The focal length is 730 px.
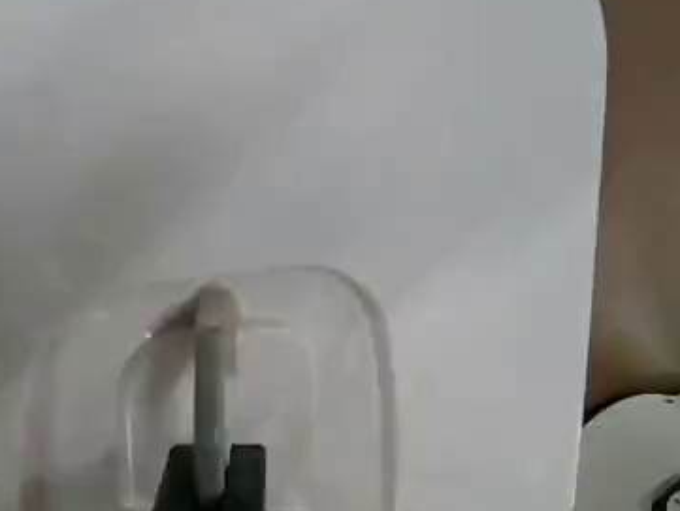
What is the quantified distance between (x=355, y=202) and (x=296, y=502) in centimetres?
7.9

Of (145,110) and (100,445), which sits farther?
(100,445)

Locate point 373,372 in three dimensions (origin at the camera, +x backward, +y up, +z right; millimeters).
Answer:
(-188, -29, 8)

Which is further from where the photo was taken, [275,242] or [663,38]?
[663,38]

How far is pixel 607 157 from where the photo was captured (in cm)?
47.3

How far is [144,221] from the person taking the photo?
0.153 metres

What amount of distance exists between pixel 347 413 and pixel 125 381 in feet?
0.188

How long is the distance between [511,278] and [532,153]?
3.2 cm

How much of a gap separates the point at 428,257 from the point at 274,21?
7.0cm

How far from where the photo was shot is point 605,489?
651 millimetres

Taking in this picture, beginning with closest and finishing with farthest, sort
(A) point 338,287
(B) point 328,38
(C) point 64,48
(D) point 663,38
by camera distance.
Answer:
(C) point 64,48 < (B) point 328,38 < (A) point 338,287 < (D) point 663,38

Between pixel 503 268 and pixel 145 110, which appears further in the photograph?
pixel 503 268

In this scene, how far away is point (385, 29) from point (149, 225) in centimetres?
6.8

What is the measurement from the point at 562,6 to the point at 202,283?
10.8 cm

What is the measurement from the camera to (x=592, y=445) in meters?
0.670

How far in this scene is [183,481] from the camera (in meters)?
0.132

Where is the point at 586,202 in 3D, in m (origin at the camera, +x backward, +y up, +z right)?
(-0.195, 0.014, 0.063)

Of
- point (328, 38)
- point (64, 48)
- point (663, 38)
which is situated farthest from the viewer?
point (663, 38)

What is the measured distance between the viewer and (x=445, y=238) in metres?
0.184

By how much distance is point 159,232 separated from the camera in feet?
0.510

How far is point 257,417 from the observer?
18.1 centimetres

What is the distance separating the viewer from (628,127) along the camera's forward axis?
465mm

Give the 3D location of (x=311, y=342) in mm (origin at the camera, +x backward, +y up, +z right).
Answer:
(-181, -21, -7)
